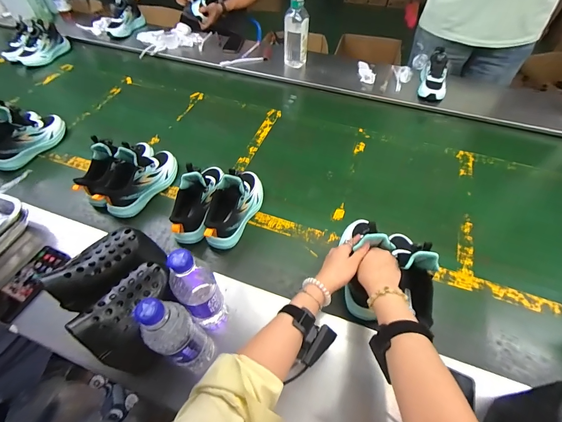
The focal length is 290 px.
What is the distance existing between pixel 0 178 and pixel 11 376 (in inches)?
21.52

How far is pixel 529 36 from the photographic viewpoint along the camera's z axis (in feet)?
3.42

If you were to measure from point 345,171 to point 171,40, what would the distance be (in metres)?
1.01

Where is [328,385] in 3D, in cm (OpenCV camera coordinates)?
(8.9, 32.5, 54.2)

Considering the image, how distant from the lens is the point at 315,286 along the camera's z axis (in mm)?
500

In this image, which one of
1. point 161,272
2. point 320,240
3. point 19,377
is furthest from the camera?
point 19,377

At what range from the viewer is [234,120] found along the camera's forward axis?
0.98m

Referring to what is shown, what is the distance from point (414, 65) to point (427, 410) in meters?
1.14

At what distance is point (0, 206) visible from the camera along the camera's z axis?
0.66 meters

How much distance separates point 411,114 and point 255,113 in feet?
1.80

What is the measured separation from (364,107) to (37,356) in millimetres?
1292

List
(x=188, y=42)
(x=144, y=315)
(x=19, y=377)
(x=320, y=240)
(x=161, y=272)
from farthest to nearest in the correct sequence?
(x=188, y=42) > (x=19, y=377) > (x=320, y=240) > (x=161, y=272) > (x=144, y=315)

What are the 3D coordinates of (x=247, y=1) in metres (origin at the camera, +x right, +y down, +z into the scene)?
(-0.174, -1.081, 1.501)

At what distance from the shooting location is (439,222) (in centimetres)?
74.3

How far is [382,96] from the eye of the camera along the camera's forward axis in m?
1.04

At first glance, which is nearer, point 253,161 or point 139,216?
point 139,216

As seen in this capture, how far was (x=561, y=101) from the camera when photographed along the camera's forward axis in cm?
98.5

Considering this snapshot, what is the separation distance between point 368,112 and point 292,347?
868mm

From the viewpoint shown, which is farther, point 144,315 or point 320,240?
point 320,240

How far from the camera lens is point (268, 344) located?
0.43m

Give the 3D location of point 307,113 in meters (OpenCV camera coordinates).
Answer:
(0.105, -0.382, 1.142)

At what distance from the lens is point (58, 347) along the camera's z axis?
0.52 metres

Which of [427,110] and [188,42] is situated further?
[188,42]
